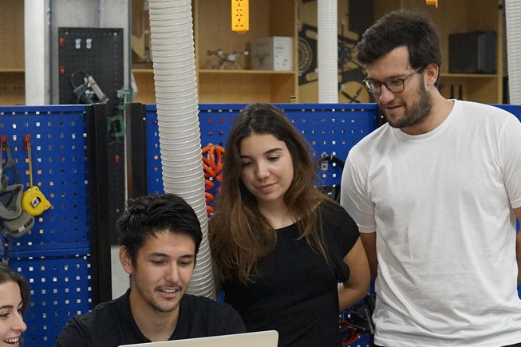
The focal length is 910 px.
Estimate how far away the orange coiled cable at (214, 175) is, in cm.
299.0
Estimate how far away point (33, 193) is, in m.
2.848
